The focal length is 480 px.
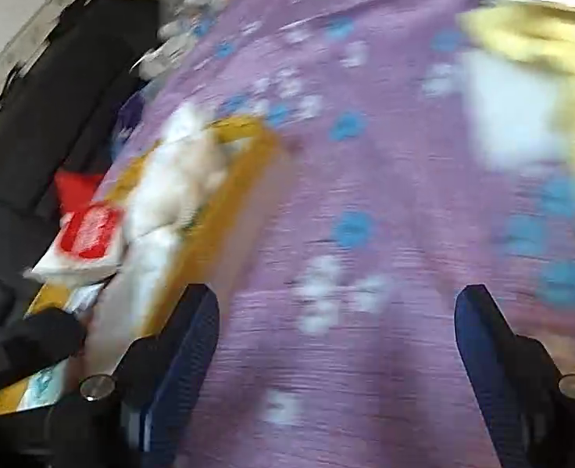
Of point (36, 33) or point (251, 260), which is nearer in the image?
point (251, 260)

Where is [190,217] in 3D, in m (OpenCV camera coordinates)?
(-0.056, -0.008, 0.276)

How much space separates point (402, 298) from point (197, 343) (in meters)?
0.119

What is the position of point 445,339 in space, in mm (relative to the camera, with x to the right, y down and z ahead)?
(61, 43, 181)

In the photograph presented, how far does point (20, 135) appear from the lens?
116.9 cm

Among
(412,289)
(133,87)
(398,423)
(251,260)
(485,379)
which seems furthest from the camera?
(133,87)

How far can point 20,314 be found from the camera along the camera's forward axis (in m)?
1.053

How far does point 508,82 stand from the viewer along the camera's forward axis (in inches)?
8.14

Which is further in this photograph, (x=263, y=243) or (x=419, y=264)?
(x=263, y=243)

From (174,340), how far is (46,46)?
1607mm

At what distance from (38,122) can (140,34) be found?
0.436m

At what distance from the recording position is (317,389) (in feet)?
0.685

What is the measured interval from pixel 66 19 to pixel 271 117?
1342 millimetres

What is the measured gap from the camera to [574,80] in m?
0.147

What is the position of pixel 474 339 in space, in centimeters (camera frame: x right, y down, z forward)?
(4.1, 2.4, 10.0)

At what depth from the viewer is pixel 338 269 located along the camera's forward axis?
0.789 ft

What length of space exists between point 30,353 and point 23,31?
1.579 metres

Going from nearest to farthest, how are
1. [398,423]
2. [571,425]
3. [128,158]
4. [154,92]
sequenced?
[571,425]
[398,423]
[128,158]
[154,92]

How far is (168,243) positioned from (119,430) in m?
0.190

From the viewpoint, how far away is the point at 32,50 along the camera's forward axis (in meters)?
1.346

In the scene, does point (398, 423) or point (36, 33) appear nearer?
point (398, 423)

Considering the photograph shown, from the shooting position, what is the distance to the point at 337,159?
28.9 centimetres

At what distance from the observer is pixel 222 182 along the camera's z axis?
269 millimetres
